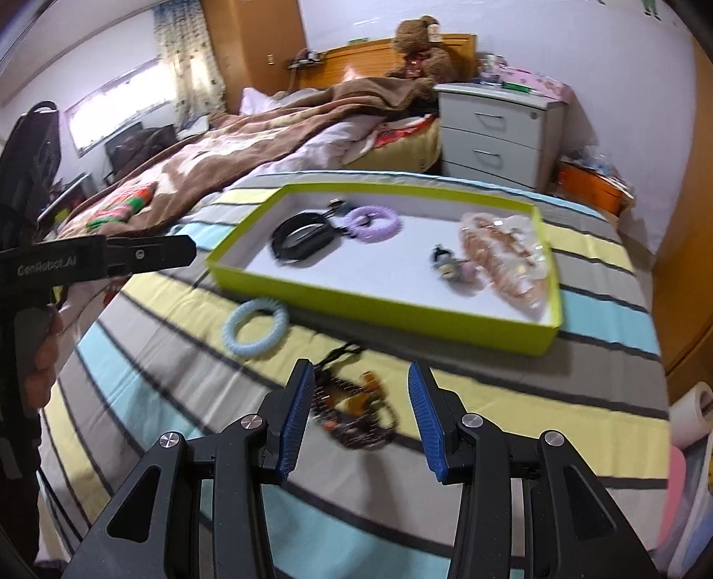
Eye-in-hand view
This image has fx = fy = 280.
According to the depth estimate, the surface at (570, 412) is 123 millimeters from the camera.
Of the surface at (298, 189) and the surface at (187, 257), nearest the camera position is the surface at (187, 257).
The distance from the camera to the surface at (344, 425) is 143 millimeters.
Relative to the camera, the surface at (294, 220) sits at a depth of 280 millimeters.
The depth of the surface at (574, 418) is 119 millimeters.
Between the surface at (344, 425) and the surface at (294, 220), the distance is 208 millimeters.
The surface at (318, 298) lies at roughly 193 millimeters from the camera.
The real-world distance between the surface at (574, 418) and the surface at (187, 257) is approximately 250 millimeters.
